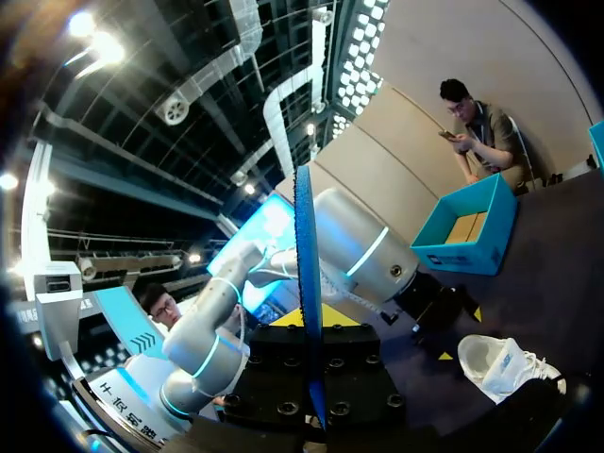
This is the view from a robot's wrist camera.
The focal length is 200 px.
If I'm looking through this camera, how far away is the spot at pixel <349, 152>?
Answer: ~2.33 m.
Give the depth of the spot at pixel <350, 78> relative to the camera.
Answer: ~4.71 m.
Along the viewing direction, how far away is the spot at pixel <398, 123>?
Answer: ~2.20 m.
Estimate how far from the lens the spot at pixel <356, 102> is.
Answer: ~5.38 m.
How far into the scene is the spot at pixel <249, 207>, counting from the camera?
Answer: ~7.62 m.
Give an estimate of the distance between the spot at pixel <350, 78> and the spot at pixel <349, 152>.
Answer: ~4.46 m.
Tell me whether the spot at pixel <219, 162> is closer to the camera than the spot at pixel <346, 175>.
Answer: No.
